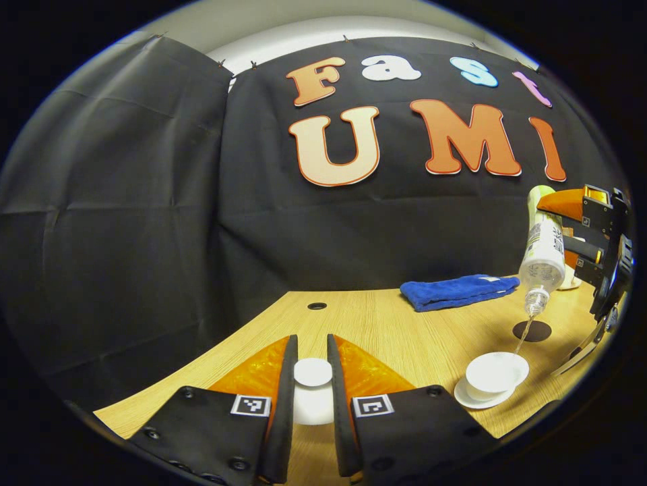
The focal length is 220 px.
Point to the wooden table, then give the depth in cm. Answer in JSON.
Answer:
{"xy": [390, 331], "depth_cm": 43.4}

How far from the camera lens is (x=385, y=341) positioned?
38.7cm

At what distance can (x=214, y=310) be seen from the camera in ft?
2.07

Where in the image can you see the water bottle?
[542,253]

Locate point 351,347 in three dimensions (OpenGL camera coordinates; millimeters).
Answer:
(20, -79, -128)

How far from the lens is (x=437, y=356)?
29.4cm

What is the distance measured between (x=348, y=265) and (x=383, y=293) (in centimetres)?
16.4

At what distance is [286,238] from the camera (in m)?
0.77

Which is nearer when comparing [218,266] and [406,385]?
[406,385]

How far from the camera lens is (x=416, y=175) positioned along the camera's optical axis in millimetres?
619

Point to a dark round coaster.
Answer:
[531, 331]

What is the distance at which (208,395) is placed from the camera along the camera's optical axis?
59 millimetres

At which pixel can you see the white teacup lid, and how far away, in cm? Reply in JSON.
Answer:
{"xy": [313, 373], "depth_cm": 9.9}

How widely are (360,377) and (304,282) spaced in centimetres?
70.9

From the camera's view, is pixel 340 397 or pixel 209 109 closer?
pixel 340 397

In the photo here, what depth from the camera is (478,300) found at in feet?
1.58

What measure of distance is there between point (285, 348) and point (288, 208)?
0.68 metres

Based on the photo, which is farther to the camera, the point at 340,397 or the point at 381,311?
the point at 381,311

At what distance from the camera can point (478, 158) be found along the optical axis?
53.2cm

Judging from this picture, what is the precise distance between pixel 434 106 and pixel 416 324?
78.6 cm

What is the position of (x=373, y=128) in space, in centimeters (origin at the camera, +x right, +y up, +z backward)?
(17.8, 44.7, -63.7)

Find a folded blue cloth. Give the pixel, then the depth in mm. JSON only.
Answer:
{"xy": [457, 292], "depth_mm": 515}
